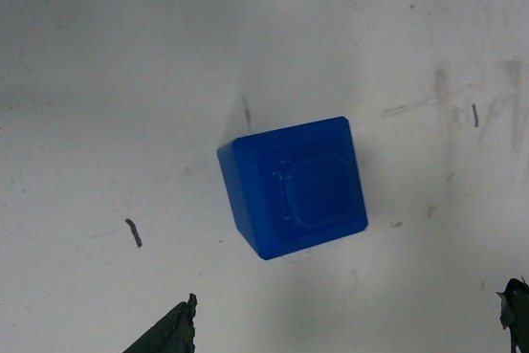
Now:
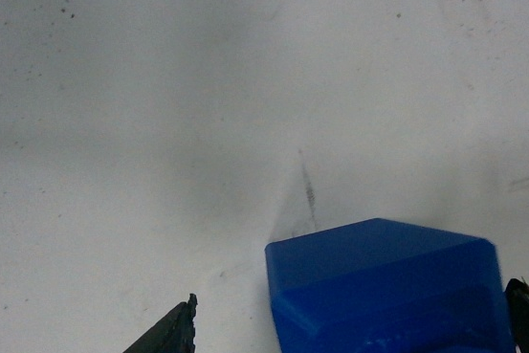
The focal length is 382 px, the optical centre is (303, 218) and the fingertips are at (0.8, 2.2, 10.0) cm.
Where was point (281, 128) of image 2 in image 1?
[226, 66]
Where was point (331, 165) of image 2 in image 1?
[262, 94]
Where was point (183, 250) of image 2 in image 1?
[157, 151]
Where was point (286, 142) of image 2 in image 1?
[230, 76]
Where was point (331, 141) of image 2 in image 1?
[261, 77]
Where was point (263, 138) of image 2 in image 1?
[214, 73]
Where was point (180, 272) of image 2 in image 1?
[156, 167]
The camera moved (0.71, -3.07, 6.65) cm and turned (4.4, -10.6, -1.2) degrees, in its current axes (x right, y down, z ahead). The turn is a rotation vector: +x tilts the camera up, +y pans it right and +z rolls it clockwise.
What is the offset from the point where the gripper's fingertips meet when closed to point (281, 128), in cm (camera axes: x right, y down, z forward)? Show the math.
Match in image 1: (226, 66)
Lens distortion: small
Without the rotation = (226, 66) rotated by (-4.4, 10.6, 1.2) degrees = (302, 101)
Disparity in y = 101 − 128 = -27 px
Pixels from centre = 101 − 218 = -117 px
Depth = (focal length × move down − pixels from centre × move ahead) ÷ disparity = (382 × (-3.07) − (-117) × 6.65) ÷ (-27) = (-1172.74 − (-778.05)) ÷ (-27) = -394.69 ÷ (-27) = 14.6 cm
Right of the camera = (x − centre x) × depth ÷ focal length = (281 − 303) × 14.6 ÷ 382 = -0.8 cm
Down from the camera = (y − centre y) × depth ÷ focal length = (128 − 218) × 14.6 ÷ 382 = -3.4 cm
Offset = (right, down, depth) − fingertips = (-0.8, -3.4, 14.6) − (0.8, 2.2, 10.0) = (-1.6, -5.6, 4.6) cm
Between the fingers? no
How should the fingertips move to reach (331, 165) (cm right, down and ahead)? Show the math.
Match in image 1: (262, 94)
Lens distortion: small
Without the rotation = (262, 94) rotated by (-4.4, 10.6, 1.2) degrees = (335, 126)
Disparity in y = 126 − 165 = -39 px
Pixels from centre = 126 − 218 = -92 px
Depth = (focal length × move down − pixels from centre × move ahead) ÷ disparity = (382 × (-3.07) − (-92) × 6.65) ÷ (-39) = (-1172.74 − (-611.8)) ÷ (-39) = -560.94 ÷ (-39) = 14.4 cm
Right of the camera = (x − centre x) × depth ÷ focal length = (331 − 303) × 14.4 ÷ 382 = 1.1 cm
Down from the camera = (y − centre y) × depth ÷ focal length = (165 − 218) × 14.4 ÷ 382 = -2.0 cm
Offset = (right, down, depth) − fingertips = (1.1, -2.0, 14.4) − (0.8, 2.2, 10.0) = (0.3, -4.2, 4.4) cm
Between the fingers? no
